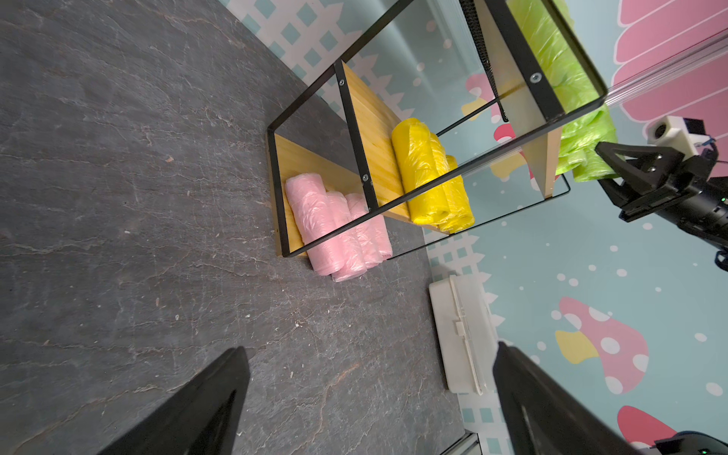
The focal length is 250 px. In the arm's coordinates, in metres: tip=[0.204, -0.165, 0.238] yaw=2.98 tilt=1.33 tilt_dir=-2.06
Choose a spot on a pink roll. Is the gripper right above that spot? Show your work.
Pink roll: pixel (307, 196)
Spot straight below the gripper: (143, 409)
Gap right in the picture ≈ 0.072 m
Gap up in the picture ≈ 0.244 m
Picture right, in the arm's axes = (cos(yaw), sin(yaw)) = (cos(2.98), sin(2.98)) = (-0.987, 0.161)
Picture up, in the arm's axes = (-sin(yaw), cos(yaw)) = (-0.161, -0.987)
Move = gap right × picture right + gap up × picture up = 0.072 × (-0.987, 0.161) + 0.244 × (-0.161, -0.987) = (-0.110, -0.229) m
Target = tip + move = (0.204, -0.165) + (-0.110, -0.229) = (0.094, -0.394) m
Length of the move = √((-0.110)² + (-0.229)²) = 0.254 m
Lined up (within 0.02 m)? 0.254 ≥ 0.02, so no
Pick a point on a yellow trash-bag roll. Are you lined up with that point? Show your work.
Yellow trash-bag roll: pixel (428, 206)
Spot straight below the gripper: (143, 409)
Gap right in the picture ≈ 0.148 m
Gap up in the picture ≈ 0.195 m
Picture right, in the arm's axes = (cos(yaw), sin(yaw)) = (cos(2.98), sin(2.98)) = (-0.987, 0.161)
Picture up, in the arm's axes = (-sin(yaw), cos(yaw)) = (-0.161, -0.987)
Move = gap right × picture right + gap up × picture up = 0.148 × (-0.987, 0.161) + 0.195 × (-0.161, -0.987) = (-0.177, -0.169) m
Target = tip + move = (0.204, -0.165) + (-0.177, -0.169) = (0.027, -0.334) m
Length of the move = √((-0.177)² + (-0.169)²) = 0.245 m
Lined up (within 0.02 m)? 0.245 ≥ 0.02, so no
